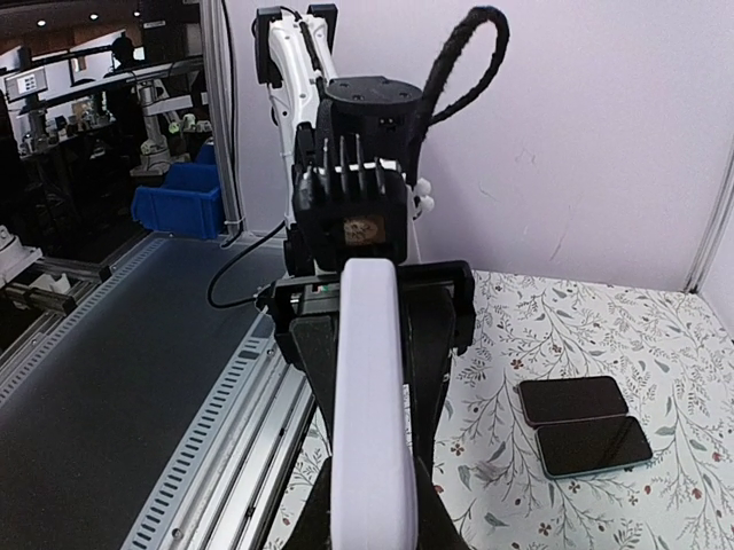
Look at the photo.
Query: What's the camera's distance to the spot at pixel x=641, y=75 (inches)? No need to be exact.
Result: 20 in
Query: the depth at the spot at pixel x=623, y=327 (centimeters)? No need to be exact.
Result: 55 cm
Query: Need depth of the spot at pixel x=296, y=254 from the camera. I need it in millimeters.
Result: 520 mm
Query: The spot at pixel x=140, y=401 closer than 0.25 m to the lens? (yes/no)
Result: No
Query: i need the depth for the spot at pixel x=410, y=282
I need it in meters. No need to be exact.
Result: 0.19 m
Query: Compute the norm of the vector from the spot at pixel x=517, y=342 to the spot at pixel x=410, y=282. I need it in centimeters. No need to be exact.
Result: 41 cm
